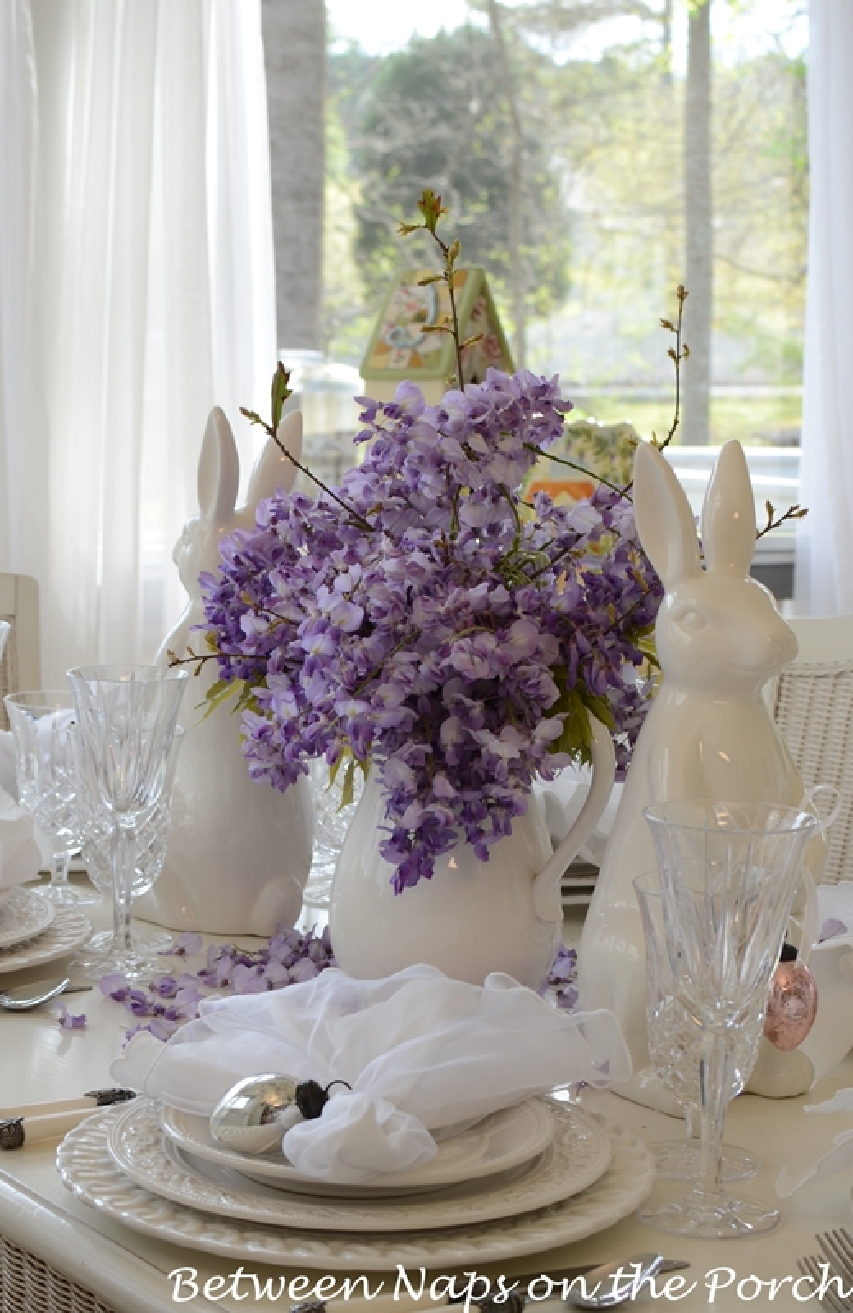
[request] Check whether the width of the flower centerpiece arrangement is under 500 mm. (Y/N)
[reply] Y
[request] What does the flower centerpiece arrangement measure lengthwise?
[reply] approx. 427 mm
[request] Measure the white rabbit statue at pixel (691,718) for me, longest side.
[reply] approx. 401 mm
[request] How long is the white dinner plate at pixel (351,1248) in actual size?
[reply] approx. 283 mm
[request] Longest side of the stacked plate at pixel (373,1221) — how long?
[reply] approx. 298 mm
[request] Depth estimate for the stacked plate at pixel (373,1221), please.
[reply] approx. 1115 mm
